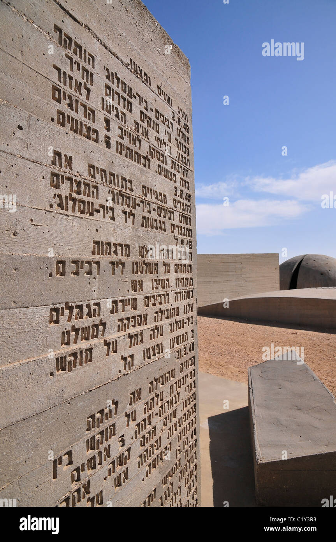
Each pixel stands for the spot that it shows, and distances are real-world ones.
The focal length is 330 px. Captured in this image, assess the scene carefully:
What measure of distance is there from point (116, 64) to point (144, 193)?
1.13m

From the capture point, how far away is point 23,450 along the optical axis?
1.95m

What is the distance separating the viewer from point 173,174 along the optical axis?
385cm

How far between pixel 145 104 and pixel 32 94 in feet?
4.94

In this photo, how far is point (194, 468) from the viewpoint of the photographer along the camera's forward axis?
159 inches

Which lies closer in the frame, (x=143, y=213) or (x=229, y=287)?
(x=143, y=213)

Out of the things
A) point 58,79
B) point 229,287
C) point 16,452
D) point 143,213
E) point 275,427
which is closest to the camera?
point 16,452

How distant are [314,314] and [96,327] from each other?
1261 cm

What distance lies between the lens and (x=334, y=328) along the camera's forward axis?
12.8 m

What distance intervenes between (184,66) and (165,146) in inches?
55.9

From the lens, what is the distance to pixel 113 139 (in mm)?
2812

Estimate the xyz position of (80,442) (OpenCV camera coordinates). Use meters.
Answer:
(-0.63, 1.22, 2.35)

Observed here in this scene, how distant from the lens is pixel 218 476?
14.5ft

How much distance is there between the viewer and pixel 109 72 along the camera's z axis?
279 cm

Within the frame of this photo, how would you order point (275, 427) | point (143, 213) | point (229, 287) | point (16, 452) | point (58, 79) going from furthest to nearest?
point (229, 287), point (275, 427), point (143, 213), point (58, 79), point (16, 452)

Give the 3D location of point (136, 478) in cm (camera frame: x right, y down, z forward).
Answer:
(-28, 185, 293)

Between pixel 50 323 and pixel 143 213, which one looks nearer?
pixel 50 323

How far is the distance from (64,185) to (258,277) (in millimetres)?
19883

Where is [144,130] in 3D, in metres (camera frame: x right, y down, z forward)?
(-0.23, -1.40, 3.29)

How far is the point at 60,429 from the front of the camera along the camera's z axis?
7.23 feet

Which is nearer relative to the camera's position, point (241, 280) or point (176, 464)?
point (176, 464)

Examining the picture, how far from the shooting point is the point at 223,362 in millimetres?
9289

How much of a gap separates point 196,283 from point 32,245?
8.53 feet
